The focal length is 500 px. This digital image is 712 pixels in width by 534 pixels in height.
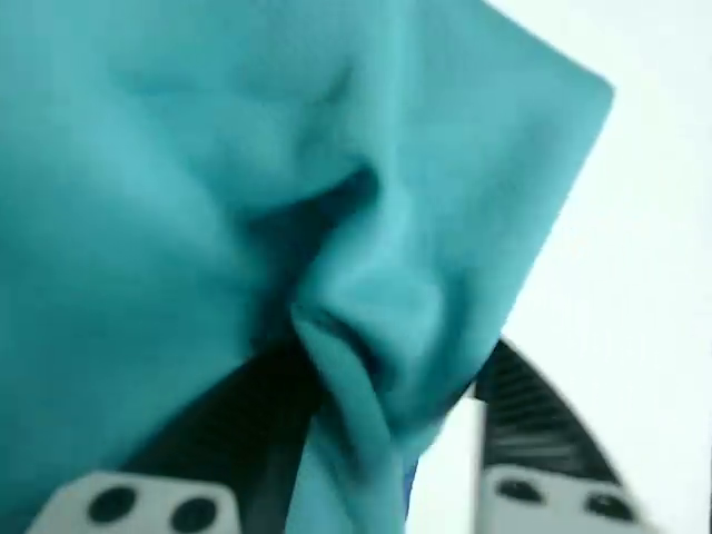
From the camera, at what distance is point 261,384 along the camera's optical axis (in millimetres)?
108

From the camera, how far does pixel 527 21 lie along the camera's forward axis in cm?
18.9

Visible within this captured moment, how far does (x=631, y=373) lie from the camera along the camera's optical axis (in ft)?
0.76

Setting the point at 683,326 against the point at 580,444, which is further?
the point at 683,326

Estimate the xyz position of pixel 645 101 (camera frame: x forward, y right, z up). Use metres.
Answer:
(0.210, 0.123, 0.066)

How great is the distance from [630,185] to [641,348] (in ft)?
0.24

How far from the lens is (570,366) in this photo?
0.22 meters

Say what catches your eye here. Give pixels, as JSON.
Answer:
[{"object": "teal shirt", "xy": [277, 167]}]

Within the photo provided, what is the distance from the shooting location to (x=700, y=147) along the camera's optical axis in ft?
0.73

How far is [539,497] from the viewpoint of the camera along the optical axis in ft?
0.24

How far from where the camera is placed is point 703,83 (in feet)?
0.71

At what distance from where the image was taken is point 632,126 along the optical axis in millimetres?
210

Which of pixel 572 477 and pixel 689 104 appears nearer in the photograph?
pixel 572 477

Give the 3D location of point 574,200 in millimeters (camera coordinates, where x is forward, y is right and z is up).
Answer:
(208, 92, 24)

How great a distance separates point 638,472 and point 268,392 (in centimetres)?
22.3

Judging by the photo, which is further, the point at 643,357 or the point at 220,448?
the point at 643,357

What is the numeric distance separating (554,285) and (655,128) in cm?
7.9
